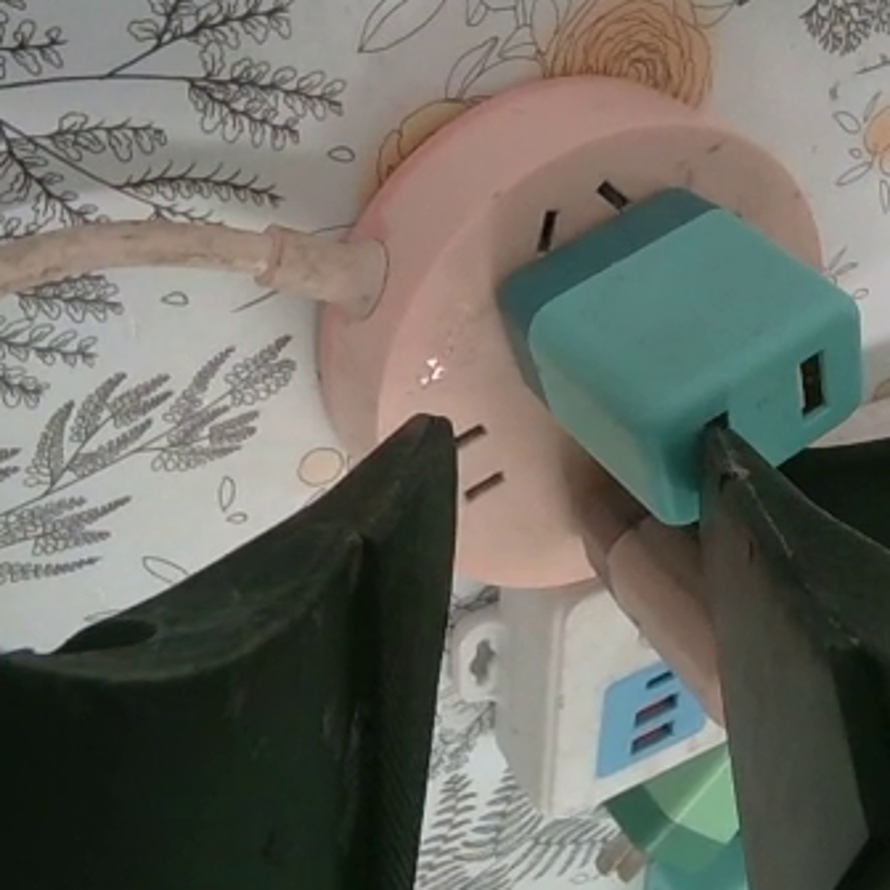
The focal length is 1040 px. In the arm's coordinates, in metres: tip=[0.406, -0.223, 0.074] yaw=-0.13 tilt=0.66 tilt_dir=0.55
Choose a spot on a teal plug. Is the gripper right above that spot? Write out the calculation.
Teal plug: at (671, 324)
Spot straight below the gripper: (467, 341)
Error right in the image ≈ 0.019 m
Error up in the image ≈ 0.013 m
Image right, in the arm's axes = (cos(yaw), sin(yaw)) = (cos(-0.13), sin(-0.13)) = (0.992, -0.130)
Image up, in the arm's axes = (-sin(yaw), cos(yaw)) = (0.130, 0.992)
Move = error right · image right + error up · image up = 0.019 · (0.992, -0.130) + 0.013 · (0.130, 0.992) = (0.021, 0.010) m
Target = tip + move = (0.406, -0.223) + (0.021, 0.010) = (0.427, -0.213) m
Length of the move = √(0.021² + 0.010²) = 0.023 m
Lined up (within 0.02 m)? 0.023 ≥ 0.02, so no
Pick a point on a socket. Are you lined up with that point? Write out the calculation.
Socket: at (549, 157)
Spot straight below the gripper: (467, 341)
Error right in the image ≈ 0.016 m
Error up in the image ≈ 0.029 m
Image right, in the arm's axes = (cos(yaw), sin(yaw)) = (cos(-0.13), sin(-0.13)) = (0.992, -0.130)
Image up, in the arm's axes = (-sin(yaw), cos(yaw)) = (0.130, 0.992)
Move = error right · image right + error up · image up = 0.016 · (0.992, -0.130) + 0.029 · (0.130, 0.992) = (0.020, 0.027) m
Target = tip + move = (0.406, -0.223) + (0.020, 0.027) = (0.426, -0.196) m
Length of the move = √(0.020² + 0.027²) = 0.034 m
Lined up (within 0.02 m)? 0.034 ≥ 0.02, so no
